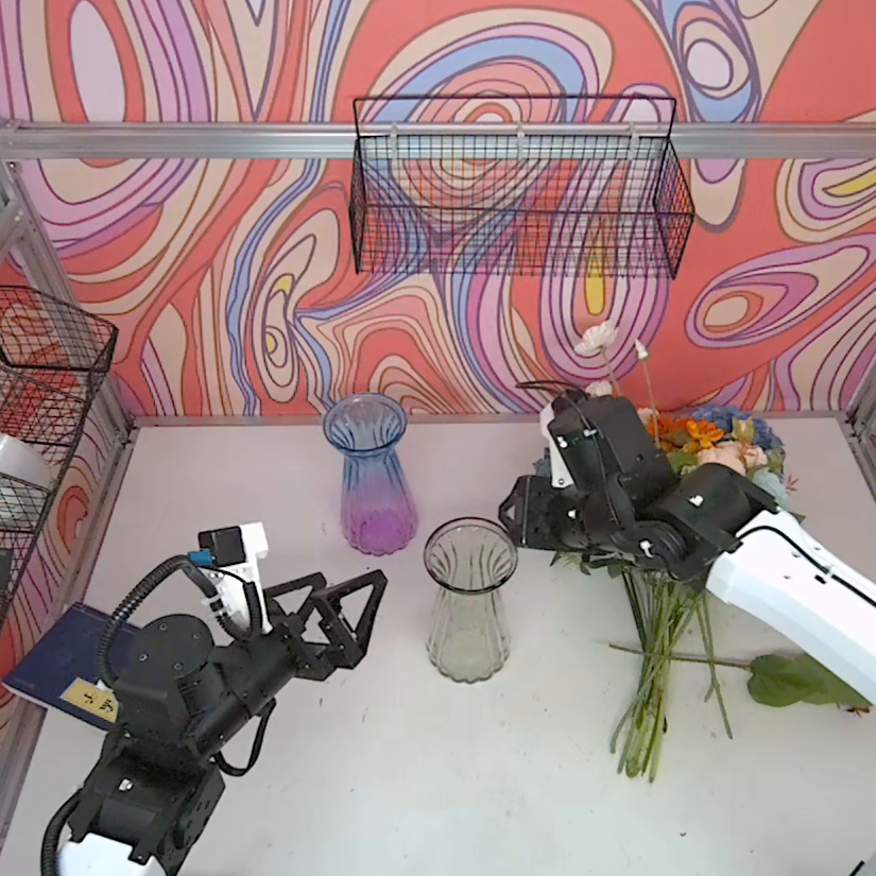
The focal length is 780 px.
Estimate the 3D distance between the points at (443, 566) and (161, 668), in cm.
36.4
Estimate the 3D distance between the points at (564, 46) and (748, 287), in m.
0.434
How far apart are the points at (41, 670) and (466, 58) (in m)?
0.875
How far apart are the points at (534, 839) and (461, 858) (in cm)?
8.2
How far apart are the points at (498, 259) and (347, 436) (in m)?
0.347
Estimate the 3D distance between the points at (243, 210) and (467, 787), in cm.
77.1
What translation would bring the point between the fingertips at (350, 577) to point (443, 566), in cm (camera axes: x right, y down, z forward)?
8.3, 0.2, 12.3
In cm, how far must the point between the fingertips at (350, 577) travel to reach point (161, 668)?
21.8
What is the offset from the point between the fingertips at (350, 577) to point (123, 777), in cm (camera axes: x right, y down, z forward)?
-13.7, 12.3, -17.1
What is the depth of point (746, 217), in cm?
103.9
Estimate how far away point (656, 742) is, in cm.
89.4
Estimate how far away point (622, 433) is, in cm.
58.4
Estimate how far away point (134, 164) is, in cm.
96.0
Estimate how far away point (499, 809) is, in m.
0.852
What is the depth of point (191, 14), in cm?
84.6
